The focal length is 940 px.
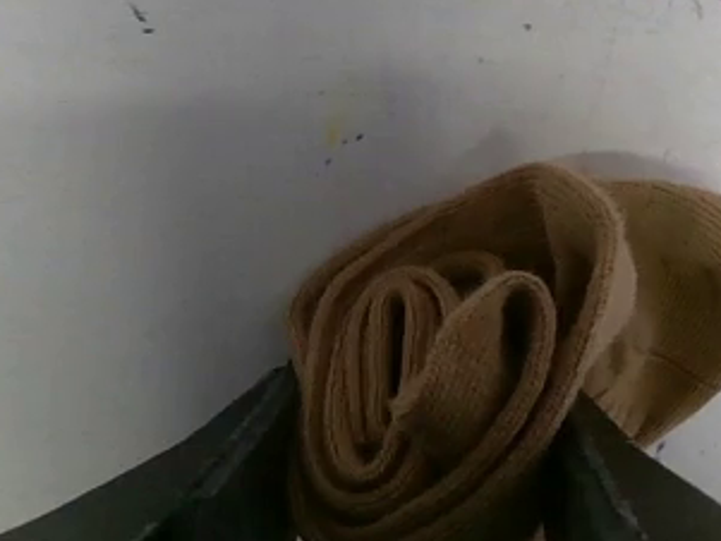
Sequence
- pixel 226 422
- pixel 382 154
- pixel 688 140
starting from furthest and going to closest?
1. pixel 688 140
2. pixel 382 154
3. pixel 226 422

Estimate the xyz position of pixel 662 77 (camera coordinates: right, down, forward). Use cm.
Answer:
(5.3, -3.4, 16.1)

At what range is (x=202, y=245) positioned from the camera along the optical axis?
0.142 metres

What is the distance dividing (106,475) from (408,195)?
0.066m

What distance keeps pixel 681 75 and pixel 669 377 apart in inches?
2.17

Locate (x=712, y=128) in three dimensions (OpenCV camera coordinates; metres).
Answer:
(0.066, -0.027, 0.170)

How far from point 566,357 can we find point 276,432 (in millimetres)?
41

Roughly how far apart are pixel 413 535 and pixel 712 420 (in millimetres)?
114

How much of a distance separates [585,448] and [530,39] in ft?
0.229

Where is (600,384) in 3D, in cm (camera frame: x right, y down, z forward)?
(4.1, 1.9, 15.6)

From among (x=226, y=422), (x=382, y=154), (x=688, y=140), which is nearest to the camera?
(x=226, y=422)

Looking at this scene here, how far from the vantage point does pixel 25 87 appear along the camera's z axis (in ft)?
0.403

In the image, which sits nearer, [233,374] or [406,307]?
[406,307]

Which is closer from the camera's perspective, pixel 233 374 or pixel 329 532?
pixel 329 532

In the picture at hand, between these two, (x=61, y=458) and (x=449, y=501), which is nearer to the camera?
(x=449, y=501)

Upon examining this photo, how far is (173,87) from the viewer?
0.130m

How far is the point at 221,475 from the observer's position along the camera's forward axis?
0.338ft

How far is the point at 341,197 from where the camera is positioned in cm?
14.7

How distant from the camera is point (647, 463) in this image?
0.102 metres

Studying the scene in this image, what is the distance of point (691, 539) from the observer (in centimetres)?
8.0

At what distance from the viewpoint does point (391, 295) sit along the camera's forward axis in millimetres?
135

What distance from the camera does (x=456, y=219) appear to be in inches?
5.76
